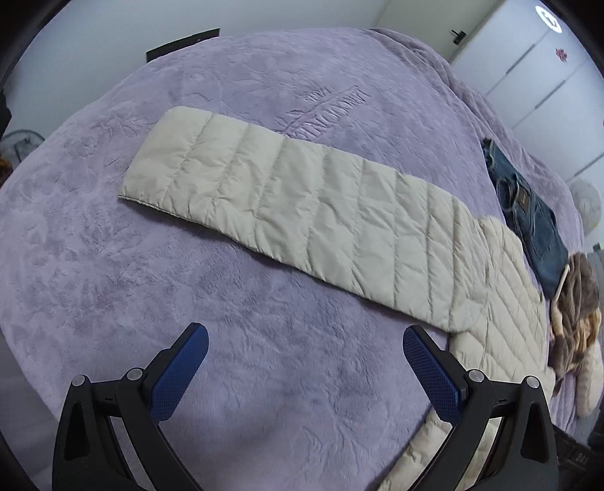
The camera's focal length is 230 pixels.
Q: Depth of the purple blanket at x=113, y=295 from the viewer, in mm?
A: Approx. 127 mm.
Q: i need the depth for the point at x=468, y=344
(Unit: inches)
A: Approx. 7.7 in.
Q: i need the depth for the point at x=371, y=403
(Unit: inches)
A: Approx. 6.3 in.
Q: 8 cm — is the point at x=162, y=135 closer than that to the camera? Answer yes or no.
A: No.
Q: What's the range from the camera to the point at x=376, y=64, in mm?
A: Approx. 402 mm.
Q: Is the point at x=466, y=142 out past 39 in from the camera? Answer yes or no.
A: No.
